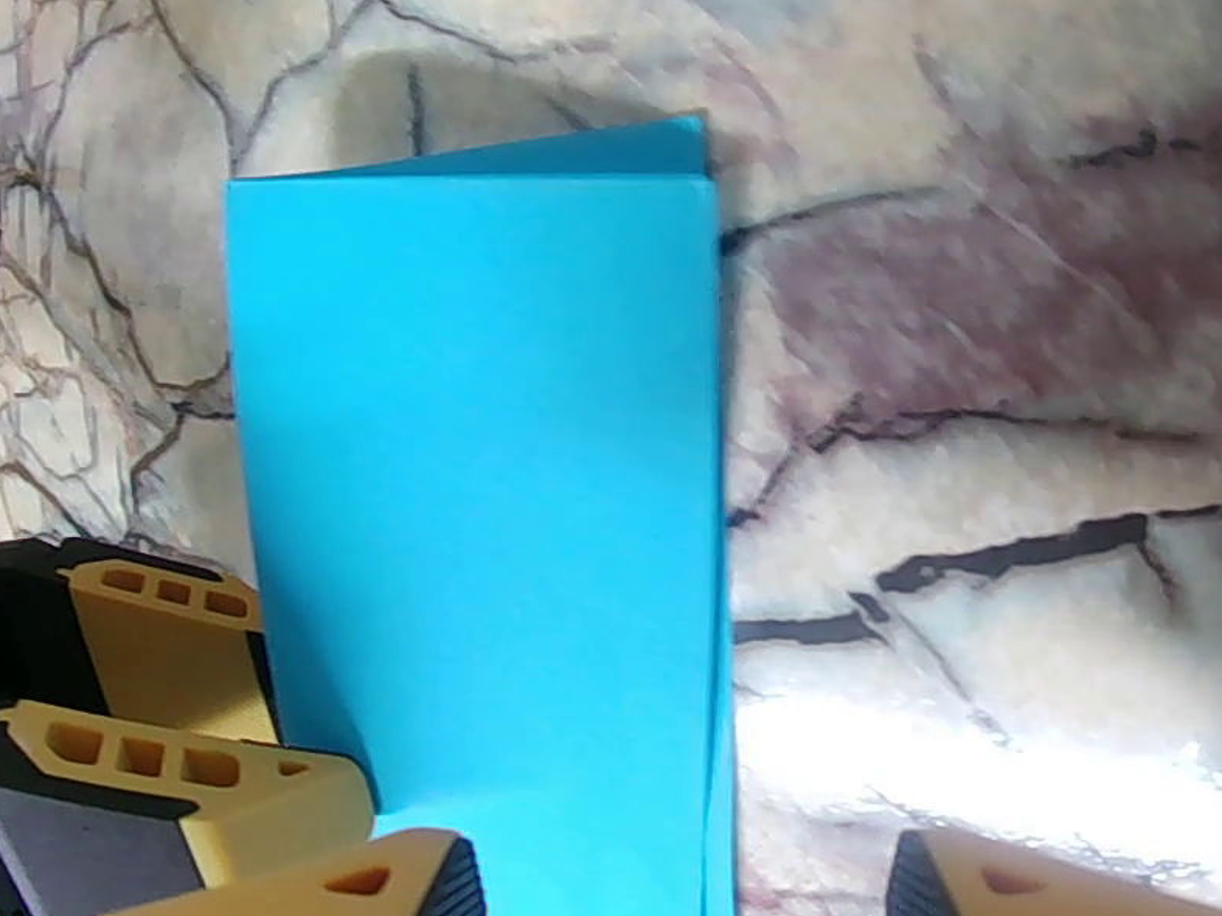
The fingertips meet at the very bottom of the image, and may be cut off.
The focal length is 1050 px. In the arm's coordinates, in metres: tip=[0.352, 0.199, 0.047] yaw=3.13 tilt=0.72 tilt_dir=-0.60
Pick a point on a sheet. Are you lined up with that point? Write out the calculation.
Sheet: pixel (491, 482)
Going straight down, the gripper lands at: (923, 700)
Error right in the picture ≈ -0.057 m
Error up in the picture ≈ 0.025 m
Picture right, in the arm's axes = (cos(yaw), sin(yaw)) = (cos(3.13), sin(3.13)) = (-1.000, 0.012)
Picture up, in the arm's axes = (-sin(yaw), cos(yaw)) = (-0.012, -1.000)
Move = error right · picture right + error up · picture up = -0.057 · (-1.000, 0.012) + 0.025 · (-0.012, -1.000) = (0.057, -0.026) m
Target = tip + move = (0.352, 0.199) + (0.057, -0.026) = (0.409, 0.173) m
Length of the move = √(0.057² + (-0.026)²) = 0.063 m
Lined up (within 0.02 m)? 0.063 ≥ 0.02, so no
